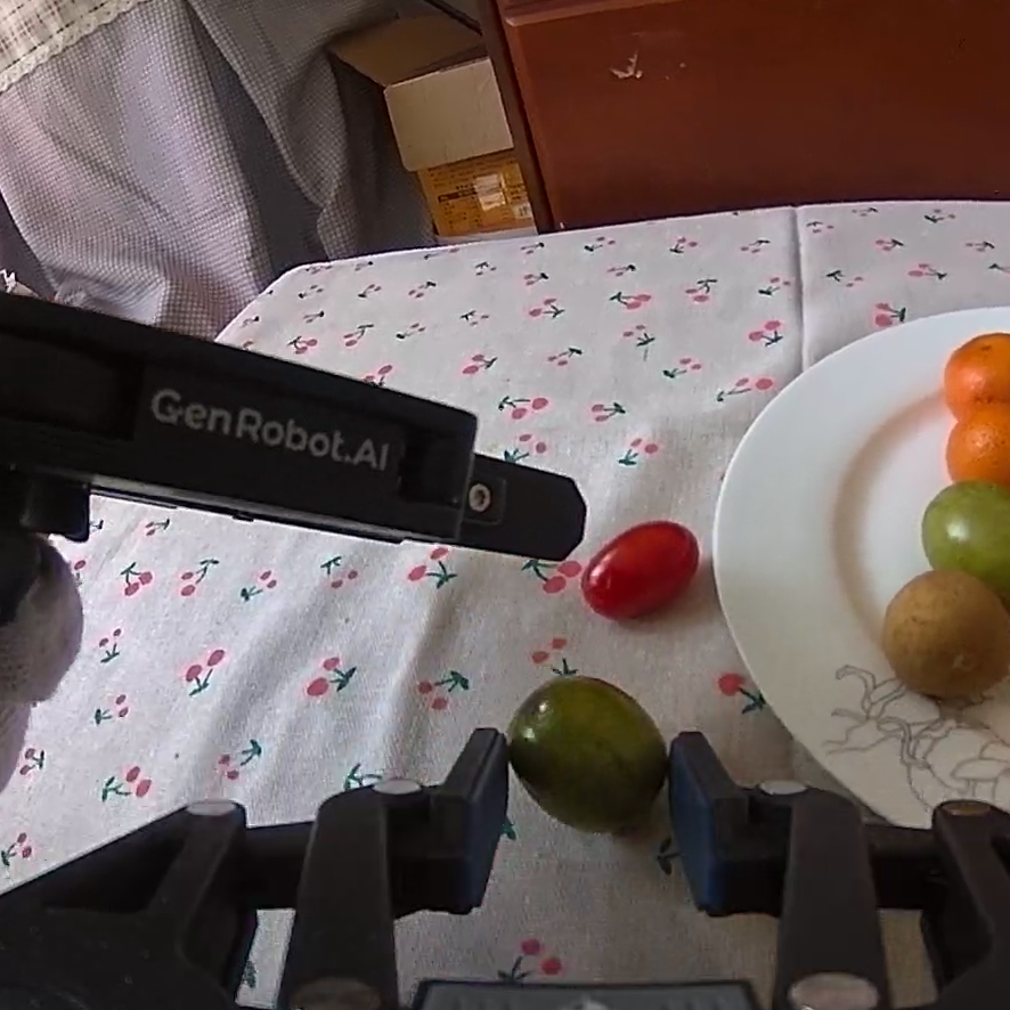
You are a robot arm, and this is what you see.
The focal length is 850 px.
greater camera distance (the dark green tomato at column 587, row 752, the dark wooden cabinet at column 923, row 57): dark wooden cabinet
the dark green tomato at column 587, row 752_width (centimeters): 3.0
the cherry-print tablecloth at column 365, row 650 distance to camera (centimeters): 22.5
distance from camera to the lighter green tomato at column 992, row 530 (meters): 0.171
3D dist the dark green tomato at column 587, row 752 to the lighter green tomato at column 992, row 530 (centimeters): 10.2
